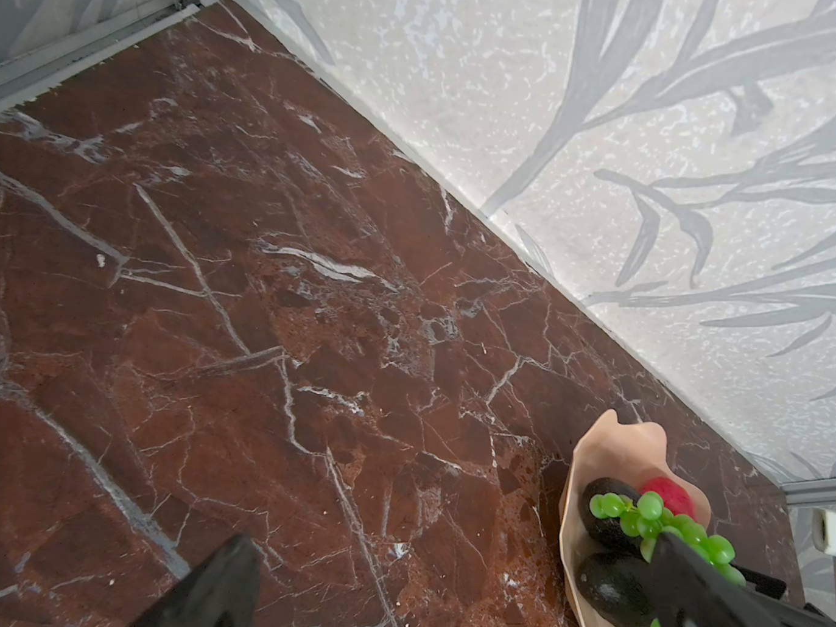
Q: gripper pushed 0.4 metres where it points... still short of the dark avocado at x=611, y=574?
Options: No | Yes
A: No
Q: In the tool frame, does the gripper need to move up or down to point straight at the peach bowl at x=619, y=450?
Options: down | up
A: down
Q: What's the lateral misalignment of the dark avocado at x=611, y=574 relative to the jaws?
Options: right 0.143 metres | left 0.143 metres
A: right 0.143 metres
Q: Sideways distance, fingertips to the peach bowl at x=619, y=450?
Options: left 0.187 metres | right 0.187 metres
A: right 0.187 metres
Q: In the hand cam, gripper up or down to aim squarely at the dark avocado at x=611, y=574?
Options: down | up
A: down
